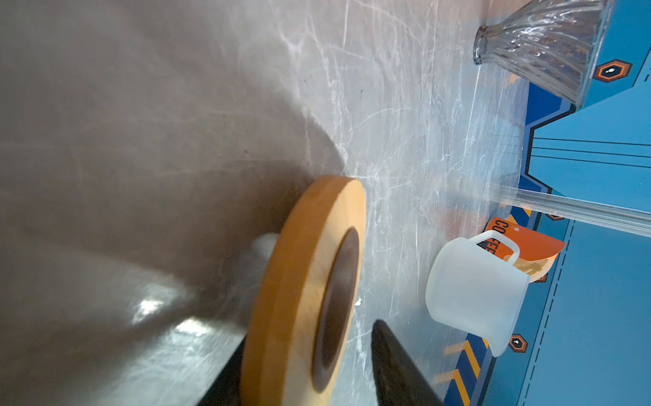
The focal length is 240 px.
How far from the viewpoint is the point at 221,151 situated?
0.084 meters

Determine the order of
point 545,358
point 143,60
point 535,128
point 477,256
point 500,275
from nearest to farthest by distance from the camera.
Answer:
point 143,60 → point 500,275 → point 477,256 → point 535,128 → point 545,358

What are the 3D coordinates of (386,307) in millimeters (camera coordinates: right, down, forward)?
(55, 88, 226)

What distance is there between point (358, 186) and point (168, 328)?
0.287ft

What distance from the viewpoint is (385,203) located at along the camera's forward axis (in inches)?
7.05

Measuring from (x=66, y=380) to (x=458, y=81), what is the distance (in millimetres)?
292

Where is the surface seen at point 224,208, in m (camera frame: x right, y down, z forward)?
(-0.038, 0.002, 0.090)

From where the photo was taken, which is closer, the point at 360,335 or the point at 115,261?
the point at 115,261

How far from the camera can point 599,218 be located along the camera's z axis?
72.5cm

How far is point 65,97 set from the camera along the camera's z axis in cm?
5.5

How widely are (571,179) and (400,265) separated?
789 mm

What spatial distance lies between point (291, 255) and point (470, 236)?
44.2 cm

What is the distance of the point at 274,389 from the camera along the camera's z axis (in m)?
0.064

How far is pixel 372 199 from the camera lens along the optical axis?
6.46 inches

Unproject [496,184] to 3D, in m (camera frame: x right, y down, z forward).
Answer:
(0.335, -0.034, 0.487)

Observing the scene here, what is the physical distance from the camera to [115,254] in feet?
0.228

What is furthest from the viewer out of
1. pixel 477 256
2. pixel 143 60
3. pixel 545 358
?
pixel 545 358

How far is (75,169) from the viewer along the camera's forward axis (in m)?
0.059

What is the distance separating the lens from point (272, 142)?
0.098 metres

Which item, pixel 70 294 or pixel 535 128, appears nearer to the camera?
pixel 70 294

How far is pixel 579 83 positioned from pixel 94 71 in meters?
0.272

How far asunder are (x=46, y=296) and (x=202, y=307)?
0.142 feet

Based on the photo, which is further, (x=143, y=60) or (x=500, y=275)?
(x=500, y=275)
